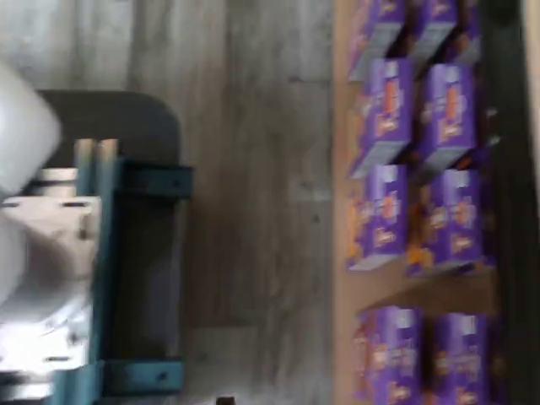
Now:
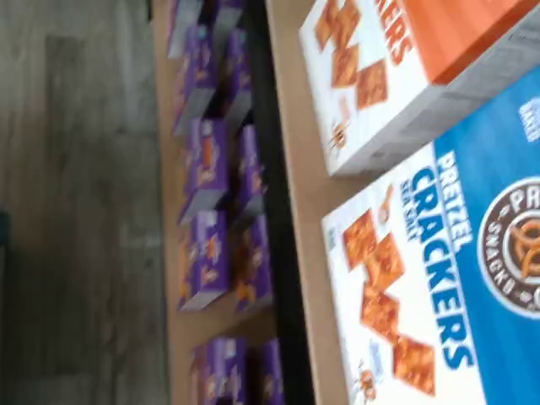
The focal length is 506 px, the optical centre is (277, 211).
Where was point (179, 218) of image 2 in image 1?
[350, 172]
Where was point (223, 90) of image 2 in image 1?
[408, 25]
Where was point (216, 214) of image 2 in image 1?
[396, 169]
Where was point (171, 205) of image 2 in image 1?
[343, 158]
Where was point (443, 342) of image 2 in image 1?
out of view
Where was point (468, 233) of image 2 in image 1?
out of view
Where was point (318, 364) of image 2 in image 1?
out of view
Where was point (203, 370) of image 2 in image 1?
[371, 338]
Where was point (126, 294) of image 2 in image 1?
[293, 247]
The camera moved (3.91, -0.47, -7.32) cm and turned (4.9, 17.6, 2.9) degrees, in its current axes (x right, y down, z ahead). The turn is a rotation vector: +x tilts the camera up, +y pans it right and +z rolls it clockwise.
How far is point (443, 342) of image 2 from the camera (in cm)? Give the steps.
Match in image 1: out of view, so can't triangulate
Depth ≈ 25.1 cm
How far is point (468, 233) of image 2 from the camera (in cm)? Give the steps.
Match in image 1: out of view, so can't triangulate
Depth ≈ 23.8 cm
